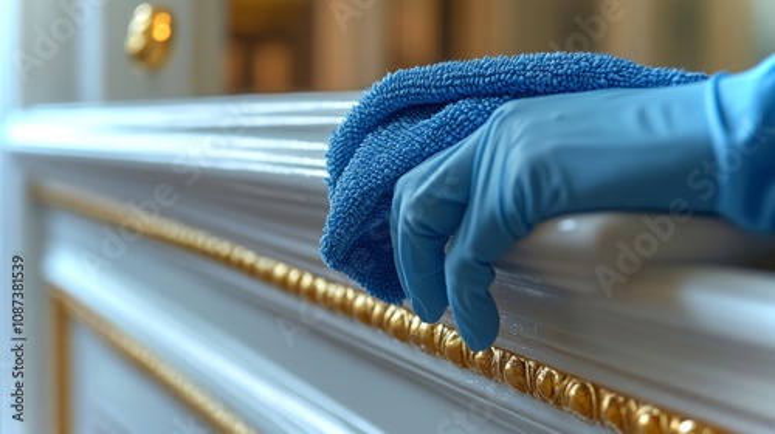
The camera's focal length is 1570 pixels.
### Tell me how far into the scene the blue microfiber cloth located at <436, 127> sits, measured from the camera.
70.0 cm

